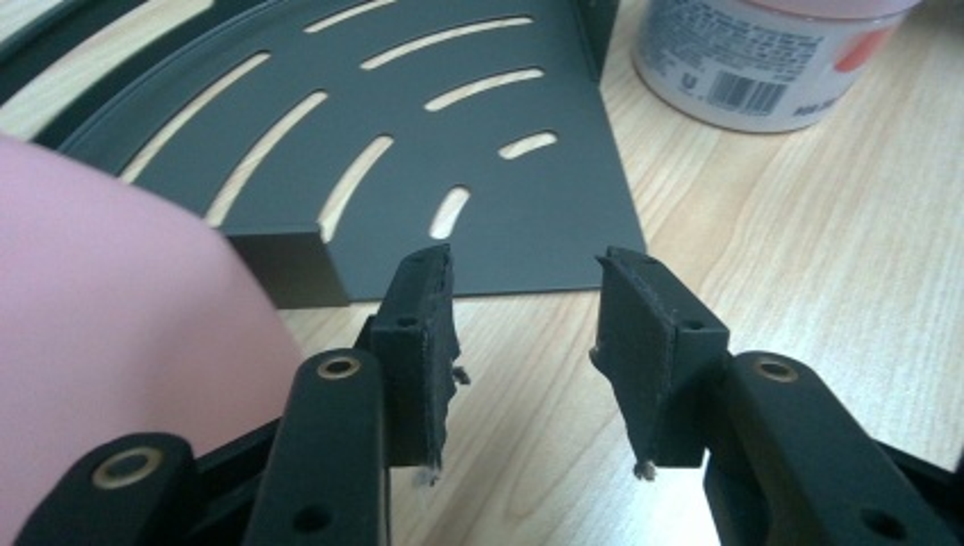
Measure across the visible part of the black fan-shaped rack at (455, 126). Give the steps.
Physical span ≈ 21.4 cm
Edge pixels: (67, 153), (617, 153)
Span in the image = 617 - 67 = 550 px
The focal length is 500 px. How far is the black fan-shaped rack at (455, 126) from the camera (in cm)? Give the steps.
Depth = focal length × physical span / span in the image = 500 × 21.4 / 550 = 19.5 cm
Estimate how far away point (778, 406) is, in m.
0.06
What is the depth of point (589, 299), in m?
0.16
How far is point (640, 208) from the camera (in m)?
0.18
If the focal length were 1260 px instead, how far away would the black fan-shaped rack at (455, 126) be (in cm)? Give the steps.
Depth = focal length × physical span / span in the image = 1260 × 21.4 / 550 = 49.0 cm
